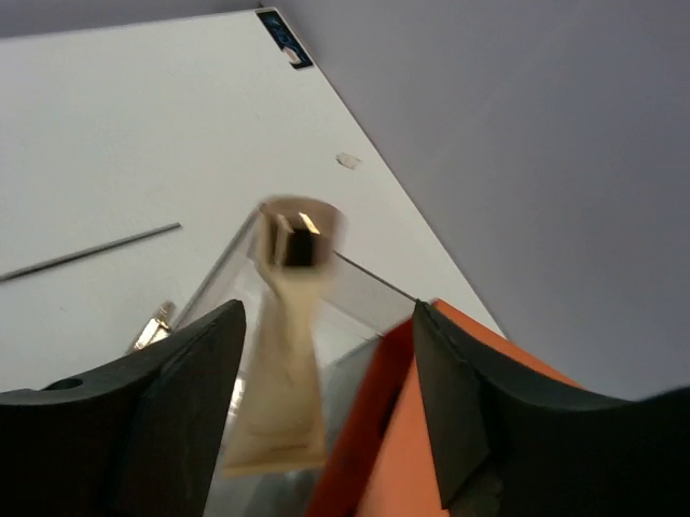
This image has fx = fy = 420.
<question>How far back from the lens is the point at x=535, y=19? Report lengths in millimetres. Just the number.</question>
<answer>350</answer>
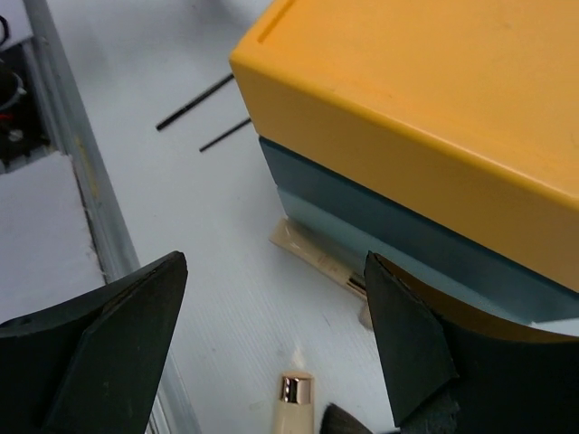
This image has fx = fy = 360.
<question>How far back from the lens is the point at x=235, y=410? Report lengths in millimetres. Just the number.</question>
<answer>338</answer>
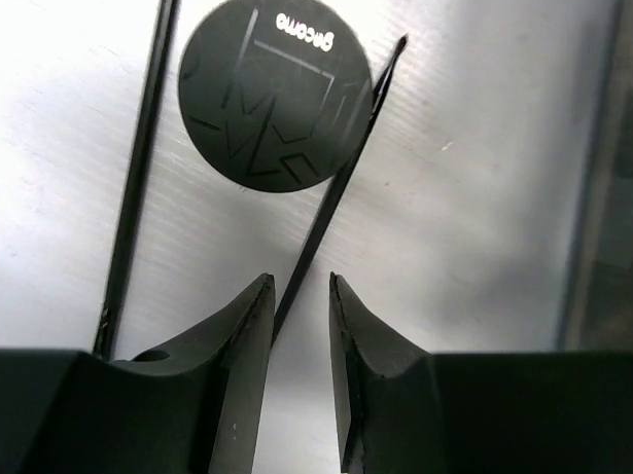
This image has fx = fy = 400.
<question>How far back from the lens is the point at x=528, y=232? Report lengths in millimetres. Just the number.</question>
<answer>179</answer>
